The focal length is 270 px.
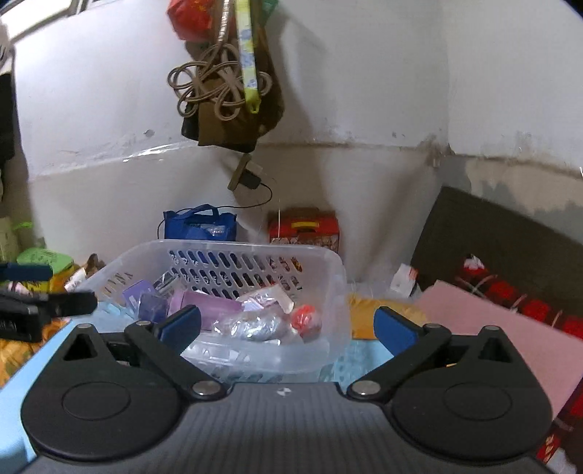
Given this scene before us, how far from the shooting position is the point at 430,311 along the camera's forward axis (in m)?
0.694

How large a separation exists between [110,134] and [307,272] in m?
0.894

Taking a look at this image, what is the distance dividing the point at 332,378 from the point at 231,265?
0.195m

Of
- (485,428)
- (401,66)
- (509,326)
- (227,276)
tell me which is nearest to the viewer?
(485,428)

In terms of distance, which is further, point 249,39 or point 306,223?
point 306,223

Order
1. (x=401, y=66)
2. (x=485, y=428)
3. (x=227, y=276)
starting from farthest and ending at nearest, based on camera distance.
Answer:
(x=401, y=66) → (x=227, y=276) → (x=485, y=428)

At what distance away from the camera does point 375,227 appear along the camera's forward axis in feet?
3.552

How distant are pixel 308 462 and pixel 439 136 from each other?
1.255 meters

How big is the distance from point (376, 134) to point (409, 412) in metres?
1.056

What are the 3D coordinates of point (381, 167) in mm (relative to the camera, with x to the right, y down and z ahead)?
(365, -300, 993)

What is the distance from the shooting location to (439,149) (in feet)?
3.289

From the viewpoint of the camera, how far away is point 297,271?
1.136 ft

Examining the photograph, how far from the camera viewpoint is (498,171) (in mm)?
742

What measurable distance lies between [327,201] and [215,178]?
41.7cm

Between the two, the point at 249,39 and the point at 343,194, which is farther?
the point at 343,194

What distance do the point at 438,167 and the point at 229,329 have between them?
3.783 feet

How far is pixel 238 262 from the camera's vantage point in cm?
35.6

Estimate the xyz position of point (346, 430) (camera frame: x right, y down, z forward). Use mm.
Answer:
(11, 36, 43)

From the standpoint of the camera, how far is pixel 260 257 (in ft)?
1.144

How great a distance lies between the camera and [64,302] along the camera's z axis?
0.421 ft

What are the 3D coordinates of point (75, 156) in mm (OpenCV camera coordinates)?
(-807, -335, 753)

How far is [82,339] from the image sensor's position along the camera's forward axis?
0.068 m

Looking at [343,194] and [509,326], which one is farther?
[343,194]
